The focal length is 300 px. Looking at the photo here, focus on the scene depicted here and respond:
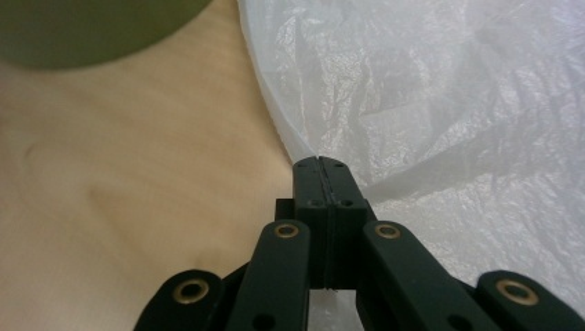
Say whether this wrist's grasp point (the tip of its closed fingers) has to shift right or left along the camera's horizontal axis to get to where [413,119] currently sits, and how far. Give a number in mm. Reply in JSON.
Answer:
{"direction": "right", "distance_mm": 42}

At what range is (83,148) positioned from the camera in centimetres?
13.3

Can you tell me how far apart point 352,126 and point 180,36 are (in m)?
0.112

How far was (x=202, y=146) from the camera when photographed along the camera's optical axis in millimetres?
129

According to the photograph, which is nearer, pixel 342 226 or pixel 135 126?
pixel 342 226

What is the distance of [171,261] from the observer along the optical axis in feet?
0.355

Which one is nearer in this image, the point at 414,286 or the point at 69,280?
the point at 414,286

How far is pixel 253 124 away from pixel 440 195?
79 mm

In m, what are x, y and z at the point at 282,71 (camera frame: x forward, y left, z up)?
(0.131, 0.004, 0.041)

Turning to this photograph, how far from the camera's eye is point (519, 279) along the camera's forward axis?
56mm

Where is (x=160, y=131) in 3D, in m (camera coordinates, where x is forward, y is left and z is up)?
(0.134, 0.059, 0.015)

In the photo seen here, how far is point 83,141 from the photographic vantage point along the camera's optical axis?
13.5cm

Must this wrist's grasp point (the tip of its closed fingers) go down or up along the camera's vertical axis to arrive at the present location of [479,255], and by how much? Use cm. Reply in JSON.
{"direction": "down", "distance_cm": 1.9}

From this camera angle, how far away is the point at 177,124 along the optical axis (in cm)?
13.5

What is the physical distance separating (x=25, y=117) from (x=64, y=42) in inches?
1.62

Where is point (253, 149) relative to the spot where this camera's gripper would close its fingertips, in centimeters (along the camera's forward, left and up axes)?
(1.4, 2.5, 1.3)

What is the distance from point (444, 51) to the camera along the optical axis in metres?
0.142

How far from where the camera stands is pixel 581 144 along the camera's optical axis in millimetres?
115

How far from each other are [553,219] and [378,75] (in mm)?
82

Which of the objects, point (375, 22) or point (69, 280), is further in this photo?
point (375, 22)

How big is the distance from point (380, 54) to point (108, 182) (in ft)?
0.420

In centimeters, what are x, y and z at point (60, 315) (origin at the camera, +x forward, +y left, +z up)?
(10.3, 8.0, -5.2)

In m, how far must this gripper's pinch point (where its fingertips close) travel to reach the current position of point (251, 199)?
0.026

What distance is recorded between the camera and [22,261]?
0.112 meters

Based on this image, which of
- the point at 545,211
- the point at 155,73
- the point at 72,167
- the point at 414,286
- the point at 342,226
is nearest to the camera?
the point at 414,286

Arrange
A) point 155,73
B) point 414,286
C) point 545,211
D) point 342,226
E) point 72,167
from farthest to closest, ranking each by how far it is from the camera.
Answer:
point 155,73 → point 72,167 → point 545,211 → point 342,226 → point 414,286

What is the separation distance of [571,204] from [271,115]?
11.6 centimetres
